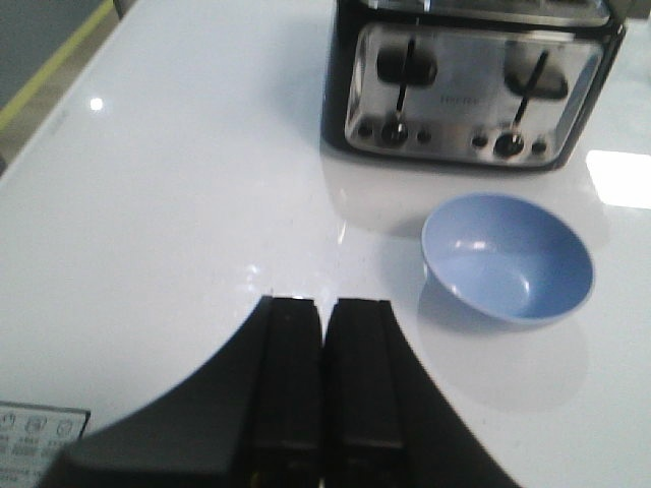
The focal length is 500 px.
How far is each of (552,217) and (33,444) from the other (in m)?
0.429

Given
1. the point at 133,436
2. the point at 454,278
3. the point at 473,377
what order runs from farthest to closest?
the point at 454,278 → the point at 473,377 → the point at 133,436

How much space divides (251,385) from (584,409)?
0.370 meters

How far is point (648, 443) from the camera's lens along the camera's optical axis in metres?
0.354

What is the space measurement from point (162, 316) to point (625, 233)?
437 mm

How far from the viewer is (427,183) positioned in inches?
20.71

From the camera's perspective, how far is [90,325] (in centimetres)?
39.5

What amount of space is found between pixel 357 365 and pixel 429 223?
0.334 m

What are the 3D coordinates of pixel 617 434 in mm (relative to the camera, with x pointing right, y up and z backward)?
(208, -152, -358)

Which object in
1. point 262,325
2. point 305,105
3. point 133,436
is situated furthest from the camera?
point 305,105

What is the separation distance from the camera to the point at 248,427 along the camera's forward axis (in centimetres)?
7.2

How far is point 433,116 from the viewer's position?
0.496 m

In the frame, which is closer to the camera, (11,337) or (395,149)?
(11,337)

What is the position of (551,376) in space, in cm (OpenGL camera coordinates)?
(17.3, -11.9, -38.6)

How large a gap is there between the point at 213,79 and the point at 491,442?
509 millimetres

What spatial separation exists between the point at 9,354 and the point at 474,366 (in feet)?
1.152

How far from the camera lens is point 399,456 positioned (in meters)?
0.070

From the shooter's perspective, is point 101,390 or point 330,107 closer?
point 101,390

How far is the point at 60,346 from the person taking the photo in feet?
1.251

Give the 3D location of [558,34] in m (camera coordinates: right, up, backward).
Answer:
(0.196, 0.158, -0.423)

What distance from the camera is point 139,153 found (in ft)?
1.754

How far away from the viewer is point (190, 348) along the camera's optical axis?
38.5cm

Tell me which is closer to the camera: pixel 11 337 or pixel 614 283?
pixel 11 337
